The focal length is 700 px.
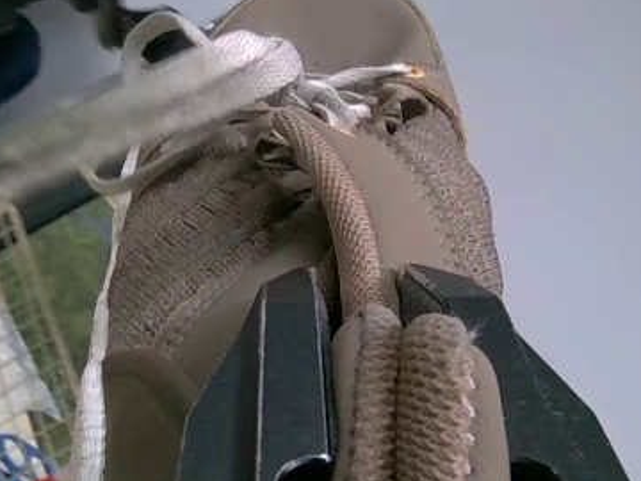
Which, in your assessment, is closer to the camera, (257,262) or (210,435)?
(210,435)

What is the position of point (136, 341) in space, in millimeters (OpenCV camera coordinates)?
(-32, 17, 116)

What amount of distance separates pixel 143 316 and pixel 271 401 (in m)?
0.06

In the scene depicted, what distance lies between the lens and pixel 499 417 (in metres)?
0.06

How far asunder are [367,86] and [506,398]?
9.9 cm

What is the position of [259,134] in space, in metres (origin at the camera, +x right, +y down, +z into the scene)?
(-0.011, -0.019, 0.126)

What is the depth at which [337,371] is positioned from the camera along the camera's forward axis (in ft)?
0.23

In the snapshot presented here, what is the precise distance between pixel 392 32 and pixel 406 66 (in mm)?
17

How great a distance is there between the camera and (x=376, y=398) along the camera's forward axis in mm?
66

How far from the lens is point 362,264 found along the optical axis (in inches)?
3.50

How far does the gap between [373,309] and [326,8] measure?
0.12m

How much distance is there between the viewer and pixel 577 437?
64mm

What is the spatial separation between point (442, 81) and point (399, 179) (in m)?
0.05

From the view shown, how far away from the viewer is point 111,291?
0.13m

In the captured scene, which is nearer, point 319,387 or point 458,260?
point 319,387

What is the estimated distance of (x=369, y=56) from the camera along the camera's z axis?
17.0 cm

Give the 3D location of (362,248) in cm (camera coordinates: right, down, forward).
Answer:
(0.5, 0.1, 9.1)

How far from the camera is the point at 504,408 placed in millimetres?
64

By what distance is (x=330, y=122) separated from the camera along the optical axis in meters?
0.13
